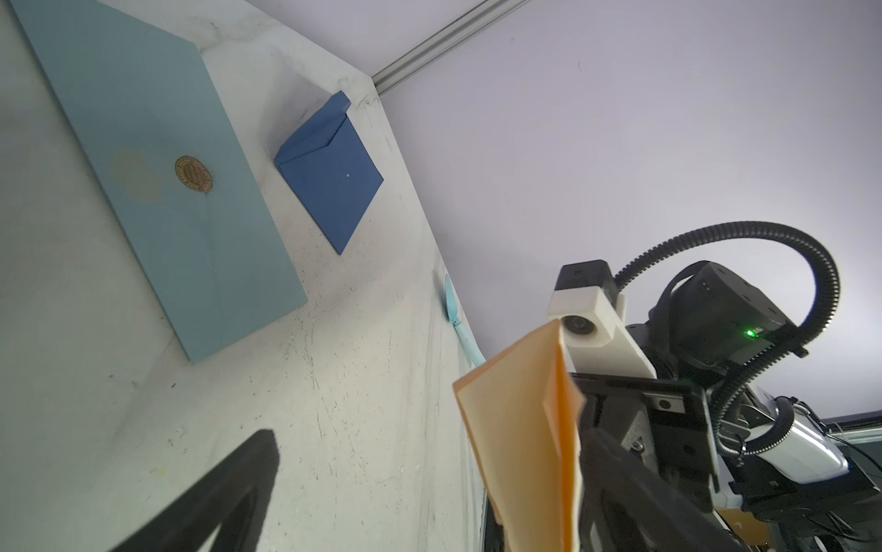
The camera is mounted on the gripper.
How far to the side of the end effector does the dark blue paper at x=329, y=171 lie? Answer in a sentence.

In the left-right direction, the dark blue paper at x=329, y=171 is displaced from the claw by 5.1 inches to the left.

In this wrist-cam shot, should you move up or down to point straight at the dark blue paper at x=329, y=171? Answer in a sentence.

As shown by the wrist cam, the gripper reaches the dark blue paper at x=329, y=171 in aim by moving up.

Report the distance the dark blue paper at x=329, y=171 lies ahead of the fingertips along the gripper's heading. Answer in a sentence.

Moving straight along its axis, the tool tip reaches the level of the dark blue paper at x=329, y=171 after 13.2 inches.

